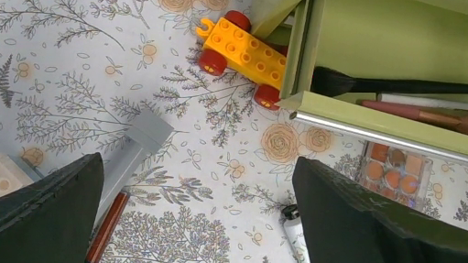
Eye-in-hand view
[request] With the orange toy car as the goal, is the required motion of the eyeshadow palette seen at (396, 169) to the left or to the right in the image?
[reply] left
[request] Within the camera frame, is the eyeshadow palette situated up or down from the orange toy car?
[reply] down
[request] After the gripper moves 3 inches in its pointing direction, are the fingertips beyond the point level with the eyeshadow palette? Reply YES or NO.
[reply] NO
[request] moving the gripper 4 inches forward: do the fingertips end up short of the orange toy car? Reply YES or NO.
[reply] YES
